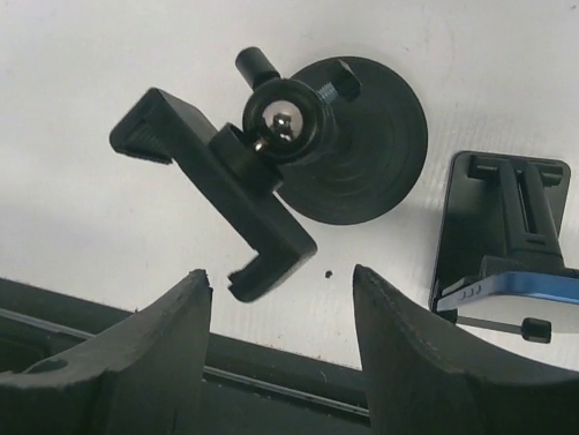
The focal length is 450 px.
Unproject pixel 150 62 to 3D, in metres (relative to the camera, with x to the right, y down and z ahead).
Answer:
(-0.105, -0.116, 0.338)

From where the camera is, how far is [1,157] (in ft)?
1.237

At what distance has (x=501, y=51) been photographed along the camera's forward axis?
285 mm

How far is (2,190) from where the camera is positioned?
380mm

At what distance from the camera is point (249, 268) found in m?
0.136

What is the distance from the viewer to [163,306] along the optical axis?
10.9 centimetres

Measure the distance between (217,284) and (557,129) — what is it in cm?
25.5

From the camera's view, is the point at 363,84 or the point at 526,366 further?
the point at 363,84

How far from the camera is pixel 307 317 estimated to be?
33.1cm

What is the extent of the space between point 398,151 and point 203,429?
0.263 metres

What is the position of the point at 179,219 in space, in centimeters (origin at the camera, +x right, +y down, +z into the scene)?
(-8.5, 0.2, 34.6)

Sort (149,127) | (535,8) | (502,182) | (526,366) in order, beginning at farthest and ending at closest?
1. (535,8)
2. (502,182)
3. (149,127)
4. (526,366)

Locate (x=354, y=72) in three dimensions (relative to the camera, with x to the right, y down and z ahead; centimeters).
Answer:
(4.3, -9.5, 29.7)

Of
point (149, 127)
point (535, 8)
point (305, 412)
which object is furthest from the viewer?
point (305, 412)

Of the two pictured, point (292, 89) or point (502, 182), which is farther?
point (502, 182)

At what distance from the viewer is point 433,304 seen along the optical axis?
0.300m

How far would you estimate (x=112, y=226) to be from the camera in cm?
36.0

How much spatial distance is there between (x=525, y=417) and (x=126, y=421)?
0.184 feet

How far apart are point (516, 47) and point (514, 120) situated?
0.147ft

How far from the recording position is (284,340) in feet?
1.106

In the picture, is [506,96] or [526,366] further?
[506,96]

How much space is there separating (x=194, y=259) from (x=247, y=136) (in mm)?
221

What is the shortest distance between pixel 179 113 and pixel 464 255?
22.0 cm
